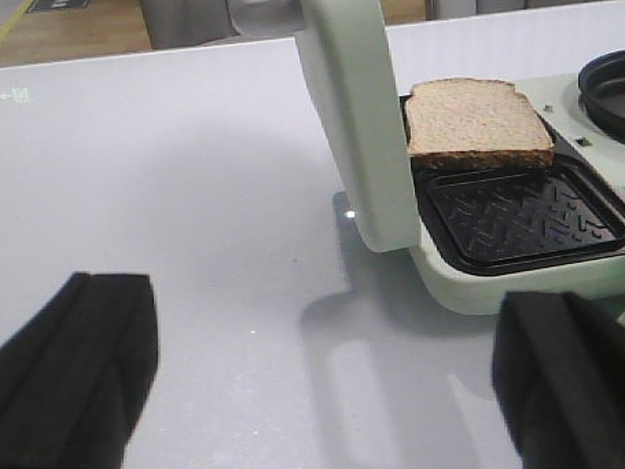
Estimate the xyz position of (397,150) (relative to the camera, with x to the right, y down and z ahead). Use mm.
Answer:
(43, -42, 335)

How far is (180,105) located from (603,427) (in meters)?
0.715

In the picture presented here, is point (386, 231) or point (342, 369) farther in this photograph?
point (342, 369)

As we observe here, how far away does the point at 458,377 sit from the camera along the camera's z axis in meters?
0.422

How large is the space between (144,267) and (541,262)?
29.3 cm

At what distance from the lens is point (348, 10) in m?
0.295

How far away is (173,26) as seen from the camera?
1578 millimetres

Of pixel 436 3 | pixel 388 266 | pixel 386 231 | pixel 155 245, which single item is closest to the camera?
pixel 386 231

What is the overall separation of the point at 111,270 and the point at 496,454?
309mm

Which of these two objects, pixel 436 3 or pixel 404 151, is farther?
pixel 436 3

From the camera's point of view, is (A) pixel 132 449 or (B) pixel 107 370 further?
(A) pixel 132 449

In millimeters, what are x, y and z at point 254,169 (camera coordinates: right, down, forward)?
(-54, -61, 632)

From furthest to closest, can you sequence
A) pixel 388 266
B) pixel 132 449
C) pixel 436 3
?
1. pixel 436 3
2. pixel 388 266
3. pixel 132 449

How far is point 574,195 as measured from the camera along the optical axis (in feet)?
1.528

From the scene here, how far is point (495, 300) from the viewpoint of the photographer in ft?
1.355

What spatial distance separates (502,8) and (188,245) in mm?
1053

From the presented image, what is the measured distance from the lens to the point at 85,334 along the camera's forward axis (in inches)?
3.58

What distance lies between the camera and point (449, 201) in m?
0.470

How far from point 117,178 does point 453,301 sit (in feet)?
1.179

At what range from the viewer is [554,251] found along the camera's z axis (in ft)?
1.365

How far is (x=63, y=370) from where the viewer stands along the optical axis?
0.084m

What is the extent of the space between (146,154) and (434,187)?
1.036 ft

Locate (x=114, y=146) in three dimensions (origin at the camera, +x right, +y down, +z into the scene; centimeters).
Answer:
(-20.1, -9.0, 68.6)
